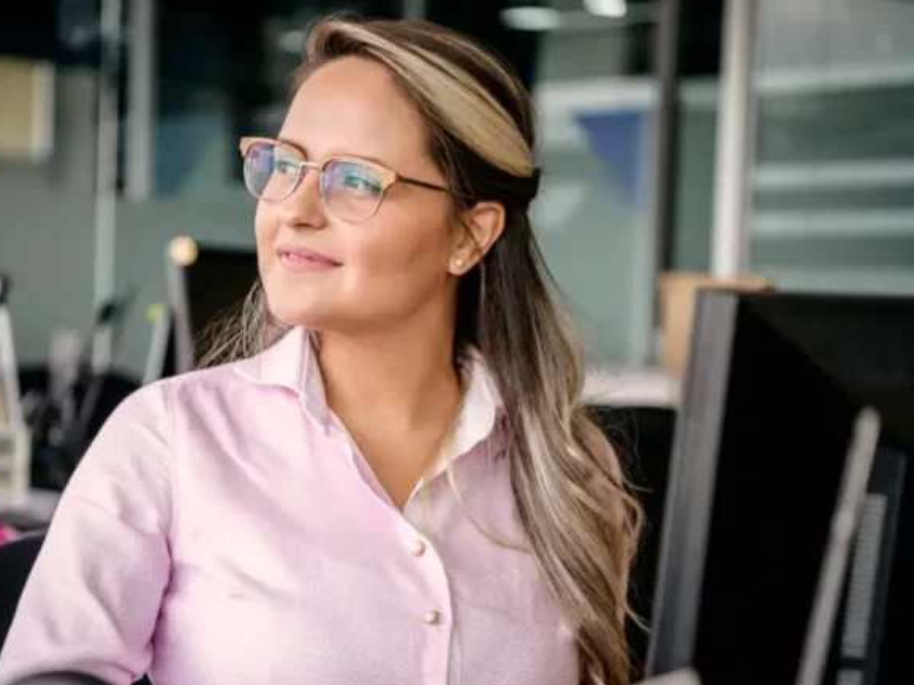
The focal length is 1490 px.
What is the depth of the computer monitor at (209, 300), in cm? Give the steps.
Endpoints: (179, 235), (190, 370)
Actual size ≈ 21.6 cm
Apparent size = √((190 - 179)² + (370 - 235)²) = 135 px
Depth = focal length × actual size / apparent size = 1490 × 21.6 / 135 = 238.4 cm
